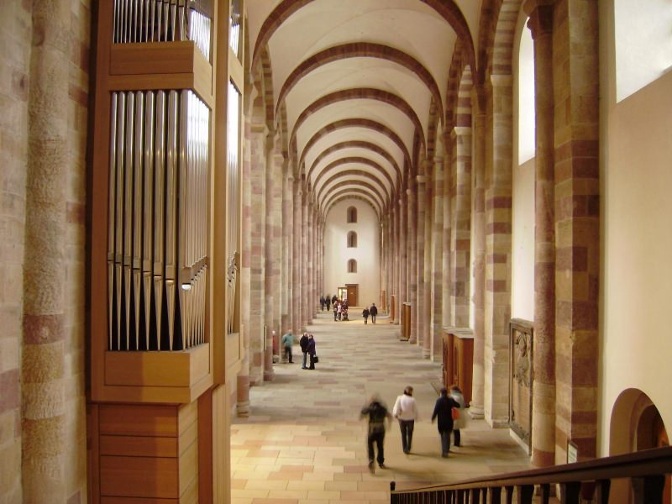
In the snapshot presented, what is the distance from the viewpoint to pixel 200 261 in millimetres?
4902

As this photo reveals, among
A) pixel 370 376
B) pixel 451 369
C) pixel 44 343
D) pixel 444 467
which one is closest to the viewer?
pixel 44 343

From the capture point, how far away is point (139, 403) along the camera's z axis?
15.1 ft

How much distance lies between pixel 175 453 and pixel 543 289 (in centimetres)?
550

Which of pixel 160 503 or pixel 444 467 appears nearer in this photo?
pixel 160 503

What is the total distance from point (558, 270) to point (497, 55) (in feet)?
18.2

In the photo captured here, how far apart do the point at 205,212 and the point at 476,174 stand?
904 centimetres

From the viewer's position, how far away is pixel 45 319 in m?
3.98

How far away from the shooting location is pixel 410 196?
2670cm

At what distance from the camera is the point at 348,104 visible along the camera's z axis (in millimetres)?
25594

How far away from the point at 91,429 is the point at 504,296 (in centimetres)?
870

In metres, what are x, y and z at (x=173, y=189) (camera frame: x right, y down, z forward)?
(-1.27, -0.49, 4.59)

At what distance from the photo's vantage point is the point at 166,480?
15.1 ft

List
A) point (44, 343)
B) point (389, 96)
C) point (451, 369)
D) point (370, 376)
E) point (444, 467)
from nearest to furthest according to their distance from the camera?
point (44, 343), point (444, 467), point (451, 369), point (370, 376), point (389, 96)

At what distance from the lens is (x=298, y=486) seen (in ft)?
28.0

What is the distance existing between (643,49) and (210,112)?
5084 millimetres

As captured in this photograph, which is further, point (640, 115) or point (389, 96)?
point (389, 96)

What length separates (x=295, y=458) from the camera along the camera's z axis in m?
9.84

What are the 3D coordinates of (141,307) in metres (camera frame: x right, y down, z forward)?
(-1.53, 0.43, 4.62)

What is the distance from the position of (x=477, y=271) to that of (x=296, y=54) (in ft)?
28.4

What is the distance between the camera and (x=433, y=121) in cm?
2053

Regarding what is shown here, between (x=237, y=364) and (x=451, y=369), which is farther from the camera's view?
(x=451, y=369)

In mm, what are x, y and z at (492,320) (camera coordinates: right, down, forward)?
(3093, 1352, 11633)
